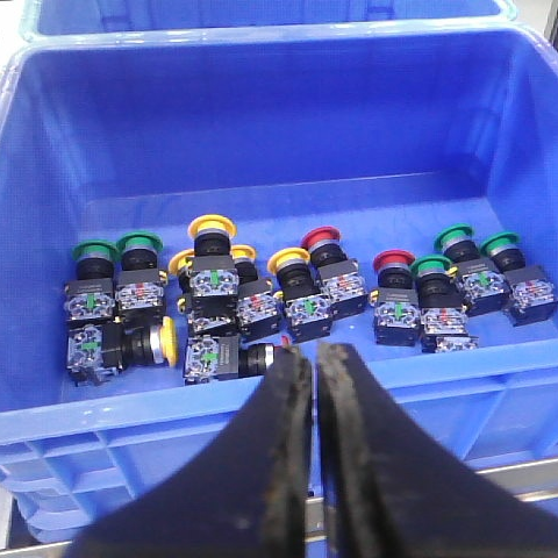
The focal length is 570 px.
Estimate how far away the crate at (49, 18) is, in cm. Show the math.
Actual size: about 39.6 cm
Opposite edges: (23, 19), (499, 19)
Size in pixels = 499 - 23 = 476 px
Depth = focal length * actual size / size in pixels = 570 * 39.6 / 476 = 47.4 cm
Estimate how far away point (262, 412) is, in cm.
8.5
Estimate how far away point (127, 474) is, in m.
0.295
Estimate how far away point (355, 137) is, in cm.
54.9
